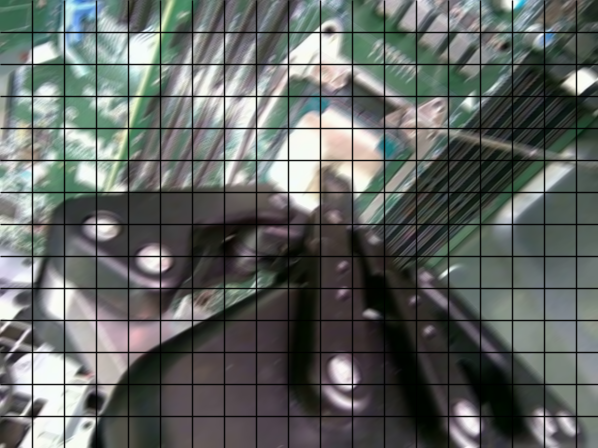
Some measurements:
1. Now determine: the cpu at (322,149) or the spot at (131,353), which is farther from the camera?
It's the cpu at (322,149).
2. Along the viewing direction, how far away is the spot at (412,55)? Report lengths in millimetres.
148 millimetres or so.
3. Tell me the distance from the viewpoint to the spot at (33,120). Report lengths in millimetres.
168 millimetres.
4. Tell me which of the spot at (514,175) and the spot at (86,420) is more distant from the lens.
It would be the spot at (86,420).
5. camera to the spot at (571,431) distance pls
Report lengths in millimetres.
About 83 millimetres.
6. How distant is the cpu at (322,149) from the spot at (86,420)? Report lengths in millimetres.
It comes to 221 millimetres.
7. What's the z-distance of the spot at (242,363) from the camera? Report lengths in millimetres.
Approximately 62 millimetres.
